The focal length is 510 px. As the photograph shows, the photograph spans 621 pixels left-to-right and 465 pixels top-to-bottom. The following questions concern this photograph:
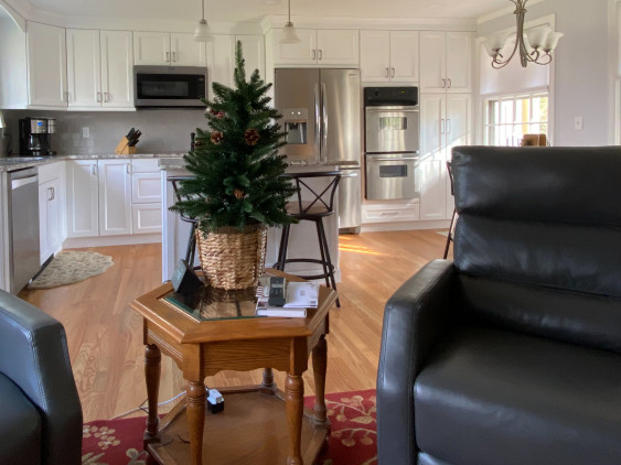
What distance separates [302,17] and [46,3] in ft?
8.15

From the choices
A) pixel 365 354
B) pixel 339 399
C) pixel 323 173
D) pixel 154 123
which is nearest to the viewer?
pixel 339 399

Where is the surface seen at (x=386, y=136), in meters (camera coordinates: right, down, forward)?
(0.82, -1.07, 5.55)

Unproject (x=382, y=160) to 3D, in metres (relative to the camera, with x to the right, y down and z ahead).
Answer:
(0.77, -0.81, 5.59)

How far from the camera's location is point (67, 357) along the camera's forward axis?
1.21 m

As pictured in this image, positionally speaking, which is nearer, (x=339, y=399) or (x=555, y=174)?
(x=555, y=174)

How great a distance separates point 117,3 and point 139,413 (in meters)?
3.98

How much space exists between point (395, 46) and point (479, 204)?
13.8ft

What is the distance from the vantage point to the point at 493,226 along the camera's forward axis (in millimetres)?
1772

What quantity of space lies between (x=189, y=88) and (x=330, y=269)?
3.01 m

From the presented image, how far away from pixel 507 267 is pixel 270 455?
961 mm

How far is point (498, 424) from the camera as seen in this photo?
1211mm

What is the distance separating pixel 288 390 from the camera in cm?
142

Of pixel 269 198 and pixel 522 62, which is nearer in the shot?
pixel 269 198

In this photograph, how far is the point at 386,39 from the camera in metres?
5.49

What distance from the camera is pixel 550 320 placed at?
1.62 meters

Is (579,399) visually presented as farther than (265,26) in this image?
No

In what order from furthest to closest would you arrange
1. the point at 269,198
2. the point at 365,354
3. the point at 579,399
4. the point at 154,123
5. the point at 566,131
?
the point at 154,123, the point at 566,131, the point at 365,354, the point at 269,198, the point at 579,399

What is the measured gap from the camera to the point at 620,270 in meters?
1.59

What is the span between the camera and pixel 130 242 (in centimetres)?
520

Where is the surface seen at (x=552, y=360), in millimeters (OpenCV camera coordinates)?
(617, 323, 1394)

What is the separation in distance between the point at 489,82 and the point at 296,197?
316 cm

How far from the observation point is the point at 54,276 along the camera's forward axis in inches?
155
